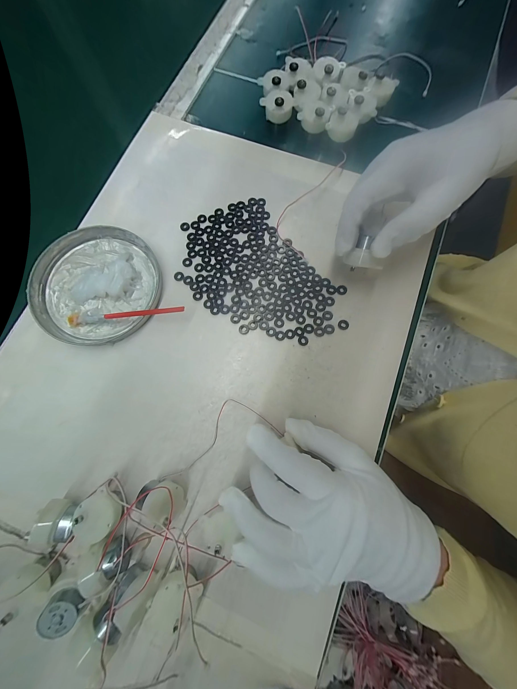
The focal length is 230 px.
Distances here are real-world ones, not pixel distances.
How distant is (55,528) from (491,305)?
1.323 ft

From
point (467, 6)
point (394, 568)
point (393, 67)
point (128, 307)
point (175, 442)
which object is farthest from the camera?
point (467, 6)

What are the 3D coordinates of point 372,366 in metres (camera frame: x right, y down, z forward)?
(0.110, 0.021, 0.216)

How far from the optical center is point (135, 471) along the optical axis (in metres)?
0.207

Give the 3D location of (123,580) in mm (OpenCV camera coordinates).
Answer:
(-104, 181, 172)

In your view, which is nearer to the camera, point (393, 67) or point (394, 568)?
point (394, 568)

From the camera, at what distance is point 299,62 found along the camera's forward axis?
27.0 centimetres

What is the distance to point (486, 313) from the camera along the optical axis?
0.192 m

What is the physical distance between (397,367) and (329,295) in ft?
0.315

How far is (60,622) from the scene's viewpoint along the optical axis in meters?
0.161

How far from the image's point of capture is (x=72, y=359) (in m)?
0.226

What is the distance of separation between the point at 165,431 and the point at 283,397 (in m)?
0.118

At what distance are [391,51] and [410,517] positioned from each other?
1.800 feet

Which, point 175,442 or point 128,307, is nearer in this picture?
point 175,442

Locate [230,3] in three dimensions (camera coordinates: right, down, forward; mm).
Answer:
(-41, -503, 332)

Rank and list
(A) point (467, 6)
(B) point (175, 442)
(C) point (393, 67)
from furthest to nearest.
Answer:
(A) point (467, 6) > (C) point (393, 67) > (B) point (175, 442)

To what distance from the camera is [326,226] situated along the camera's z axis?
261mm

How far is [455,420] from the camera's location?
0.655 feet

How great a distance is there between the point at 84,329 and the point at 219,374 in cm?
15.0

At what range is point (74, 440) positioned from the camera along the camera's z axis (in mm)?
214

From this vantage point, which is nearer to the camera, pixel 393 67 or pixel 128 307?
pixel 128 307

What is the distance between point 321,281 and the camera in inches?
9.59

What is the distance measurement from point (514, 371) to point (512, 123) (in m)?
0.194
